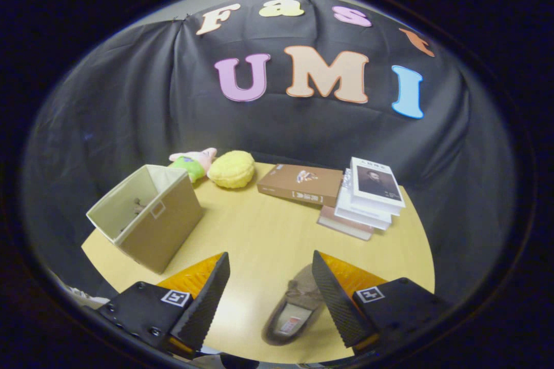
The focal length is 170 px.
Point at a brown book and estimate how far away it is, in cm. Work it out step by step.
Location: (299, 185)
Endpoints: (260, 179), (339, 189)
Size in the image = sqrt((339 - 260)**2 + (189 - 179)**2) = 80 px
Physical size ~ 26.4 cm
Depth = focal length * physical size / size in the image = 170 * 26.4 / 80 = 56.1 cm
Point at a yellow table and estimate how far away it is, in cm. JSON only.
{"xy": [269, 230], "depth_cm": 43.9}
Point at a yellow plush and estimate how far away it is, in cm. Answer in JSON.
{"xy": [232, 169], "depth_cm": 53.9}
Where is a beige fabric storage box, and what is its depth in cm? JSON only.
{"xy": [153, 218], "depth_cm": 28.4}
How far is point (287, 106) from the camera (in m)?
0.670
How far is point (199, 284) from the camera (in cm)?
8.3
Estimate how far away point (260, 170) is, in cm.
69.4
